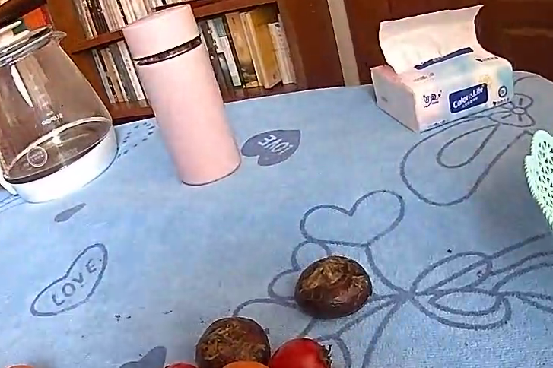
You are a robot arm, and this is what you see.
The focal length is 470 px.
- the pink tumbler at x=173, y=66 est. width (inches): 2.5
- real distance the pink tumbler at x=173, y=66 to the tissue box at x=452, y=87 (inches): 10.1
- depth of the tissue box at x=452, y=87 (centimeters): 38.5
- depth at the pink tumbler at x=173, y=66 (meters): 0.378
